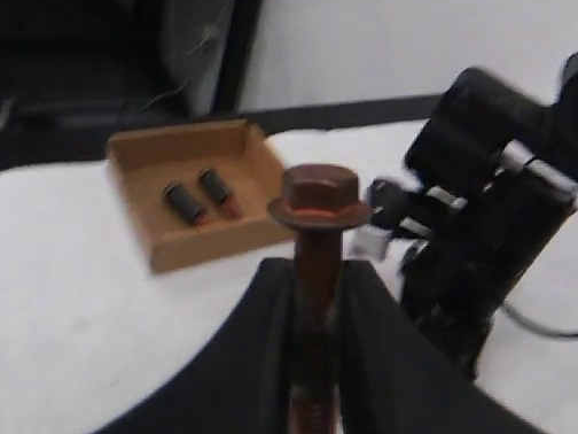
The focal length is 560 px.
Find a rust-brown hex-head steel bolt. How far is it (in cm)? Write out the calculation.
Location: (319, 206)
Edge pixels: (315, 164), (335, 386)
Size in pixels = √((335 - 315)² + (386 - 164)²) = 223 px
True size ≈ 4.5 cm
Distance = focal length · true size / size in pixels = 560 · 4.5 / 223 = 11.3 cm
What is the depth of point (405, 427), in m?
0.062
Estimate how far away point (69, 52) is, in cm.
214.8
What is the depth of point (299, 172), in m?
0.109
